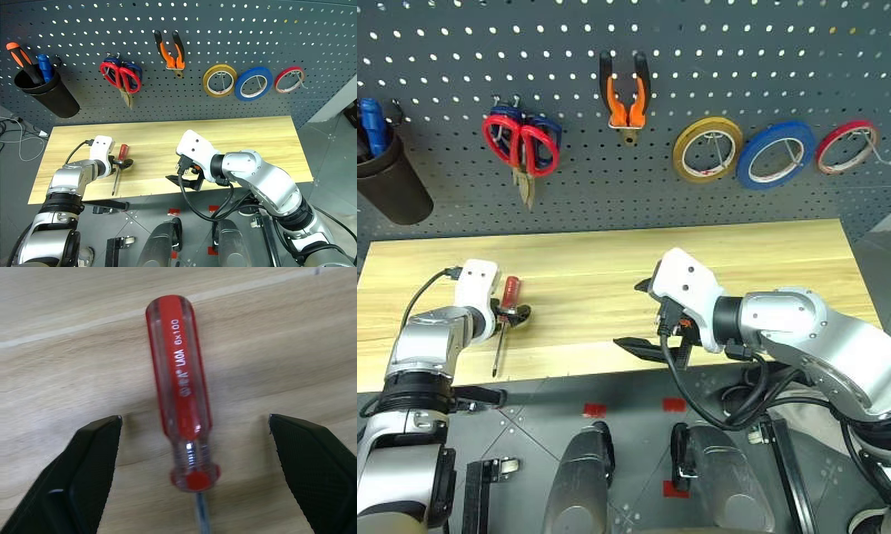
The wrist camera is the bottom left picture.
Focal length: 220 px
The camera is separated from the handle near column 180, row 395 by 9.8 cm.
The maximum extent of the handle near column 180, row 395 is roughly 8.9 cm.
Edge to edge, the handle near column 180, row 395 spans 2.3 cm.
